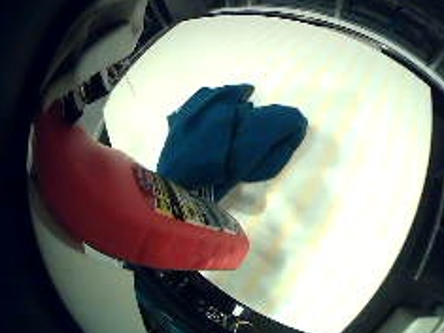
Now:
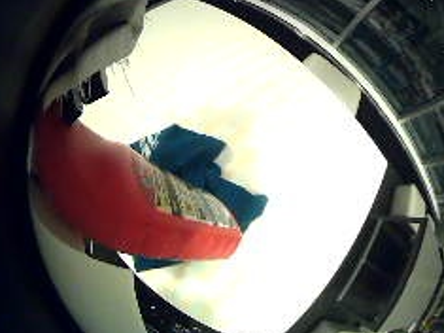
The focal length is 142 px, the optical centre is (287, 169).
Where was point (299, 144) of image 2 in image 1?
[328, 74]
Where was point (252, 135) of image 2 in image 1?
[278, 76]
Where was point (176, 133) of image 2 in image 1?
[208, 91]
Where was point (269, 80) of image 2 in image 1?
[281, 39]
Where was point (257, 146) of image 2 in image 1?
[286, 82]
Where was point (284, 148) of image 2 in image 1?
[313, 79]
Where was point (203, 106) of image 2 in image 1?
[228, 70]
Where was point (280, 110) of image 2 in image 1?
[299, 54]
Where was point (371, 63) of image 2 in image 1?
[379, 22]
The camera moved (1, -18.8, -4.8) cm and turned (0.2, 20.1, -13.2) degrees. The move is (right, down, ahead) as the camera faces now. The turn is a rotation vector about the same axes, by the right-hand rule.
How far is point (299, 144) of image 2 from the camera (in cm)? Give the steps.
In image 1: (328, 74)
Lens distortion: too large to triangulate
Depth: about 45.7 cm
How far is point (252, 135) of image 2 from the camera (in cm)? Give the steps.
In image 1: (278, 76)
Lens distortion: too large to triangulate
Depth: about 40.0 cm
